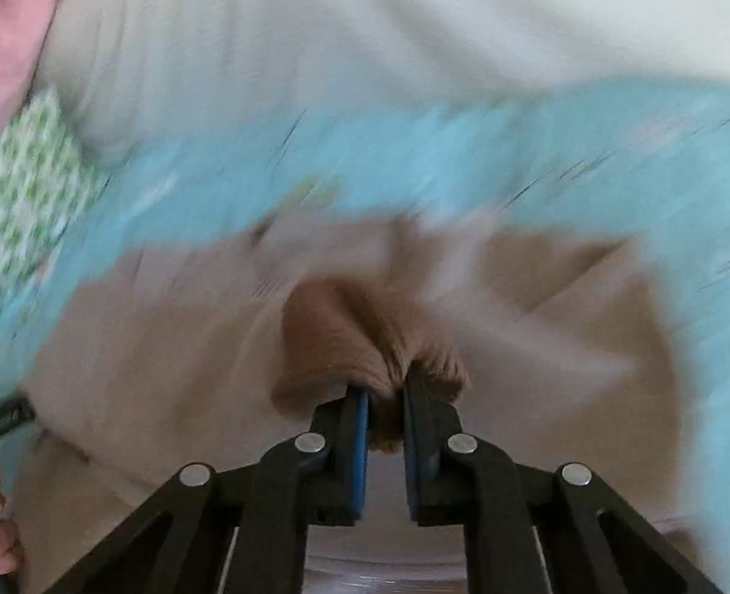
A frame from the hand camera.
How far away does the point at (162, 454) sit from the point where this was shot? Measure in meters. The distance from the camera to the point at (162, 454) is 0.170 meters.
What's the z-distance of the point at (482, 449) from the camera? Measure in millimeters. The distance between the lens and the point at (482, 449) is 74 millimeters.
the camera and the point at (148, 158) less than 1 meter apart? Yes.
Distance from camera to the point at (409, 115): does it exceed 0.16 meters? Yes.
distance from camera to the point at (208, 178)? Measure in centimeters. The z-distance from the camera to the point at (208, 178) is 38.9 centimeters.
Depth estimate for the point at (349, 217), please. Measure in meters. Measured from the camera, the point at (349, 217) is 0.291 meters away.
